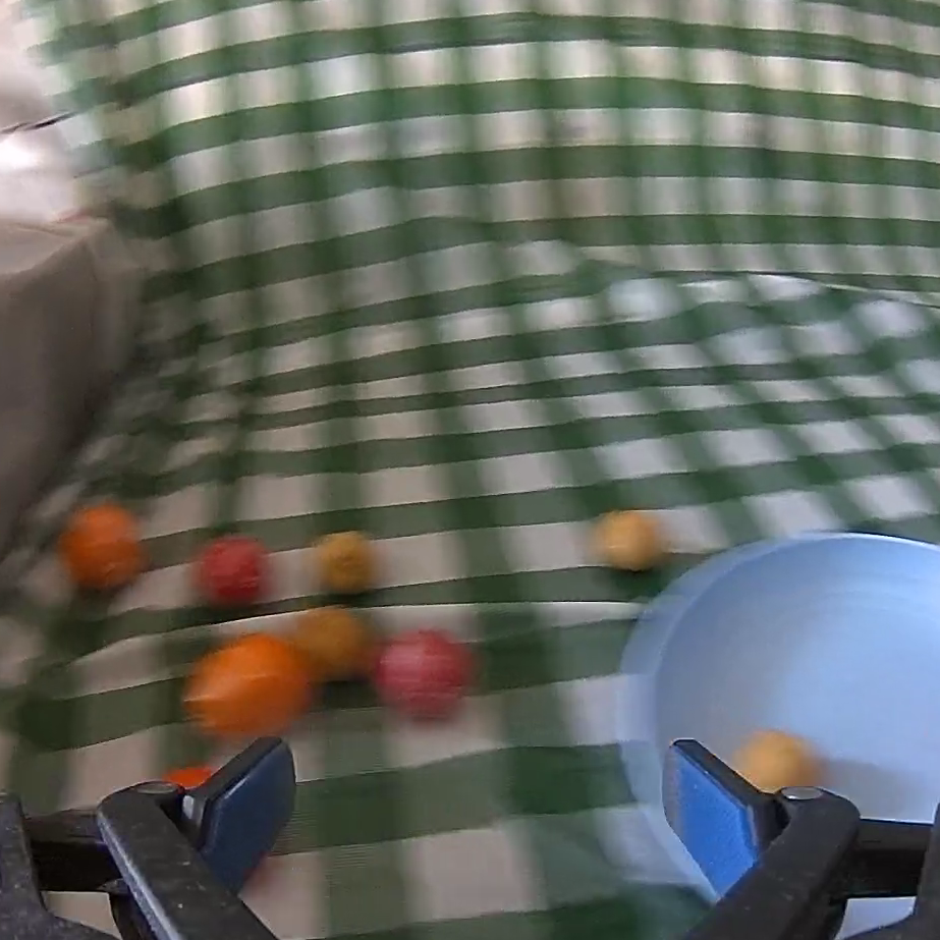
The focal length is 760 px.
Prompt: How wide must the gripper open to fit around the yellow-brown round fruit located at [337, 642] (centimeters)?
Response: 2.6cm

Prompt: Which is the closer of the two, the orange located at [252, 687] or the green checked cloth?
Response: the orange

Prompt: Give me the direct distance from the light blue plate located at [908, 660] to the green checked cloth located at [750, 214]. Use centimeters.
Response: 43.4cm

